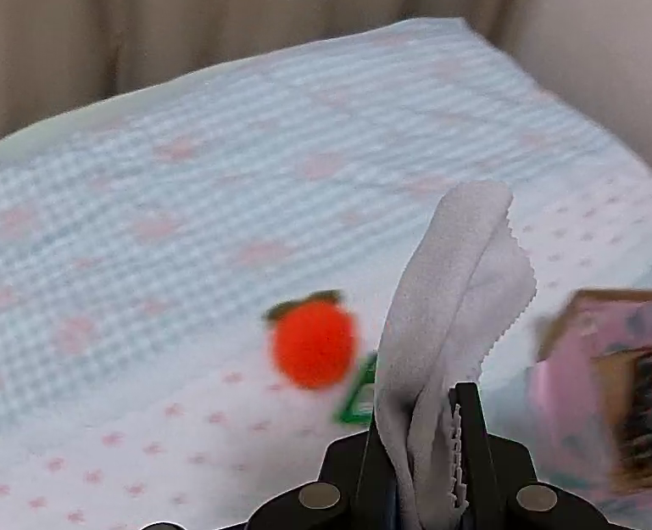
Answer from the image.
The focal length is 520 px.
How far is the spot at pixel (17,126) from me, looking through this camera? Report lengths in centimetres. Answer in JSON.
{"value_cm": 63.3}
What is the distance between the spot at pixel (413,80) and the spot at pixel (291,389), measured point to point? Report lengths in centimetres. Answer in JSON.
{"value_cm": 48.0}
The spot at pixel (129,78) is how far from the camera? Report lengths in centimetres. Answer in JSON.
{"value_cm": 74.0}
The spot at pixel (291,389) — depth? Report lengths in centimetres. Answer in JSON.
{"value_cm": 46.1}
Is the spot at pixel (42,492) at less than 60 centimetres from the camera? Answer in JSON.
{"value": true}
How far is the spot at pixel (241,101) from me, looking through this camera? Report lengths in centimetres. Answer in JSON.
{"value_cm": 63.4}
